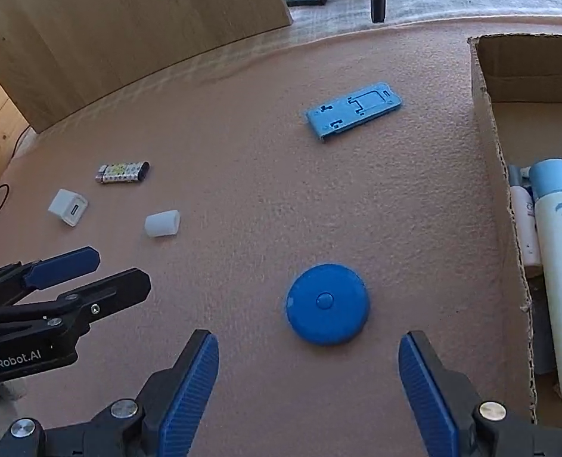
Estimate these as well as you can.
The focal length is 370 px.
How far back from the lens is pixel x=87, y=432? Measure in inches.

Depth: 2.5 in.

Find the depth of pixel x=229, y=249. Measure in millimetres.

Roughly 259 mm from the viewpoint.

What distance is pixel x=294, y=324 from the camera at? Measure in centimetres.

About 19.9 cm.

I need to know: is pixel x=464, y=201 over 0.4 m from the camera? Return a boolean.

false

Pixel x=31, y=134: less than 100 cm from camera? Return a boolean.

true

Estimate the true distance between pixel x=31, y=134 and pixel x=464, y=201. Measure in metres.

Estimated: 0.750 m.

